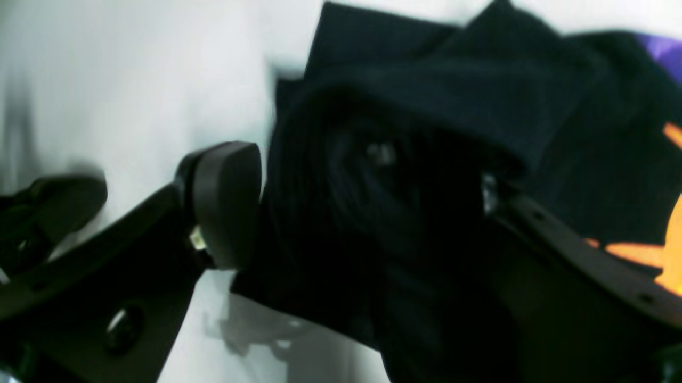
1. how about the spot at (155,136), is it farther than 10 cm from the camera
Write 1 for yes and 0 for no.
1
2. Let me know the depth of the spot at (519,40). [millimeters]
~155 mm.
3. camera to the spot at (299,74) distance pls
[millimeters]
~187 mm.
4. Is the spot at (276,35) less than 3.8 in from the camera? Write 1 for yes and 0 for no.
0
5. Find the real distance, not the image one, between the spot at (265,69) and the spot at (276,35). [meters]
~0.023 m.
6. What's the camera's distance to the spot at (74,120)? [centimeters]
~23.6 cm.
